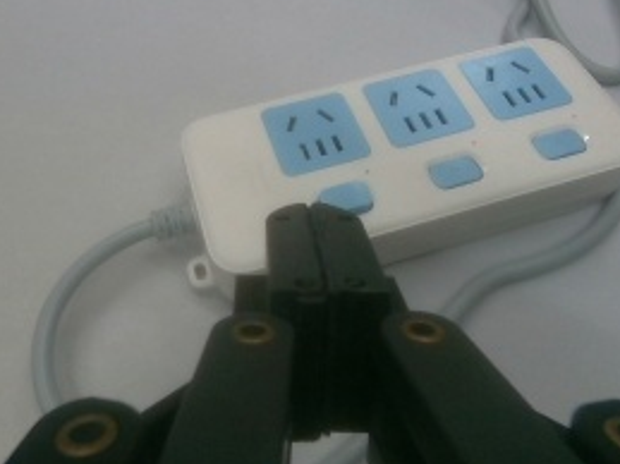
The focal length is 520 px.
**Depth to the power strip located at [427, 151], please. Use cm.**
19.4

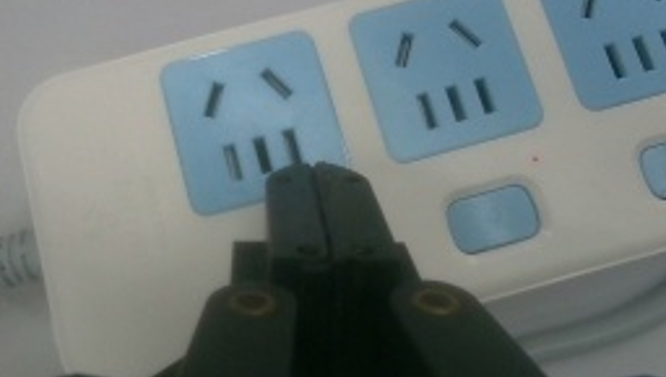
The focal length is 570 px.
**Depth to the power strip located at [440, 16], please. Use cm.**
12.5

